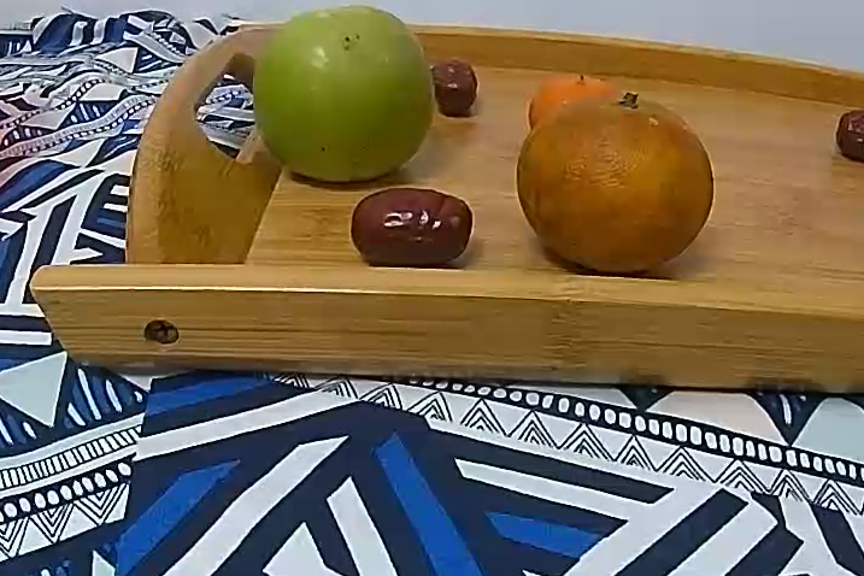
The wooden tray located at <751, 292> would linger in the frame longest under a pan in which direction, right or left? right
In image coordinates where y increases downward, which object has the smaller y value: the dark date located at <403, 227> or the green apple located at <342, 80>? the green apple
